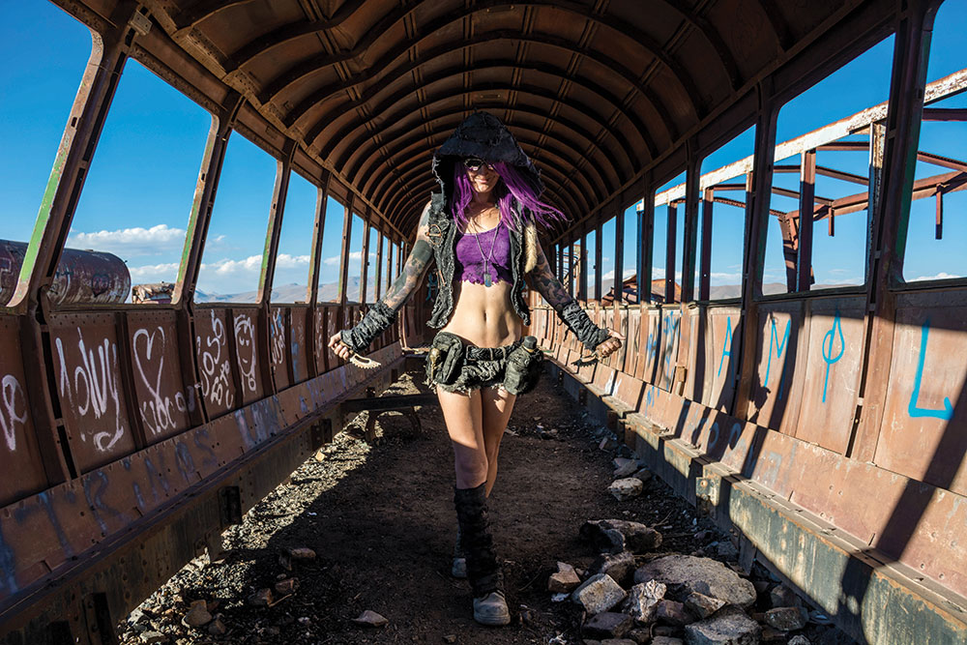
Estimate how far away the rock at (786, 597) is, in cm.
356.6
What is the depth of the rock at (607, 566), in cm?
387.9
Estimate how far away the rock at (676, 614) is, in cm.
334.2
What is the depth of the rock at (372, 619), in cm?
340.6
